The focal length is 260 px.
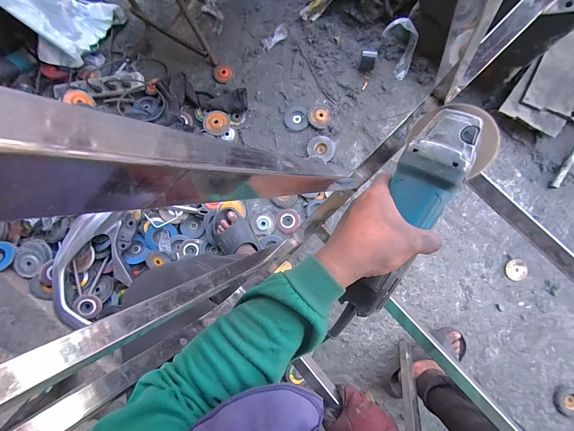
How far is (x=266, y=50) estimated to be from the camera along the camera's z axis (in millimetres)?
1007

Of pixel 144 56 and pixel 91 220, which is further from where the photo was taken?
pixel 144 56

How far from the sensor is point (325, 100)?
96.9 cm

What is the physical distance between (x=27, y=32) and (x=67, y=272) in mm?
881

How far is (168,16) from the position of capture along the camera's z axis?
41.94 inches

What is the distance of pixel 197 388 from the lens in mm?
233

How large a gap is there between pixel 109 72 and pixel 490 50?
123.2 cm

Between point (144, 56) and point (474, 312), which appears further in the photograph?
point (144, 56)

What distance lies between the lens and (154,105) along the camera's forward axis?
97.0 cm

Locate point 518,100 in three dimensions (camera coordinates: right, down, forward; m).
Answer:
(0.777, -0.385, 0.860)

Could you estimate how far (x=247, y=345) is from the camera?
24.4cm

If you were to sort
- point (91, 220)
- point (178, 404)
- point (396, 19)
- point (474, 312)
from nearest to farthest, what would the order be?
point (178, 404) → point (91, 220) → point (474, 312) → point (396, 19)

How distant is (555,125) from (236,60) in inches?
44.97

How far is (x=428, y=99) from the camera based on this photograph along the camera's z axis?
12.81 inches

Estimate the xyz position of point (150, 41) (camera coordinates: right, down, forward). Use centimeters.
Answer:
(-55.3, -70.5, 103.7)

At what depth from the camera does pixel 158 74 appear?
1.01 metres

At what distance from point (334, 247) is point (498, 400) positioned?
39.88 inches

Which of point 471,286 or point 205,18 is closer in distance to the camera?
point 471,286

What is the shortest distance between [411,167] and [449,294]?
0.80m

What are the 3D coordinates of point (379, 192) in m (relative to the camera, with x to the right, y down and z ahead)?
(0.099, -0.024, 0.273)

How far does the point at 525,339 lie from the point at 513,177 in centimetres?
55.1

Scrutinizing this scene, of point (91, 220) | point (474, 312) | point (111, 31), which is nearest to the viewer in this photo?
point (91, 220)

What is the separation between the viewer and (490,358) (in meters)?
0.84
